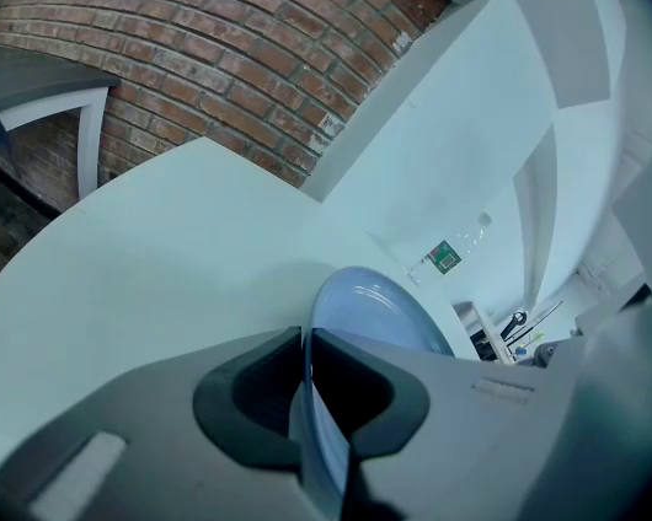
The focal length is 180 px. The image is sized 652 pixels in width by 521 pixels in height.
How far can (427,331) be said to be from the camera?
0.236 meters

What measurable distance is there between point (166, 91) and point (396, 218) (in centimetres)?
66.6

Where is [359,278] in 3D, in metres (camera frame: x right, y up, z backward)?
(0.037, -0.020, -0.203)

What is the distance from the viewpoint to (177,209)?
128 millimetres

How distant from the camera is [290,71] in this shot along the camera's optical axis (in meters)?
0.302

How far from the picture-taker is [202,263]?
12.0 cm

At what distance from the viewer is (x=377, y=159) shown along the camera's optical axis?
0.323m

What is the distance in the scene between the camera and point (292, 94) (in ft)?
1.118

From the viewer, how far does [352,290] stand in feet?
0.655

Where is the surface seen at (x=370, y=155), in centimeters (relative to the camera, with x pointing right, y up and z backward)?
(8.9, 19.7, -31.7)

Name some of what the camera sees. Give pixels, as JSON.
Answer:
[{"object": "brick wall", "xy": [193, 41]}]

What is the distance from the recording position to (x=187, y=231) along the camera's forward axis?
12.4cm

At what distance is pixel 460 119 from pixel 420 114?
0.338 feet

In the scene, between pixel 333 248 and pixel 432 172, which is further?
pixel 432 172

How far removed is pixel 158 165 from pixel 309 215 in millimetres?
223

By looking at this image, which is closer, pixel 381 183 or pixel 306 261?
pixel 306 261

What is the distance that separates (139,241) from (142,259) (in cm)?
1.6

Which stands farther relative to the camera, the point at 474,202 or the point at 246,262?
the point at 474,202
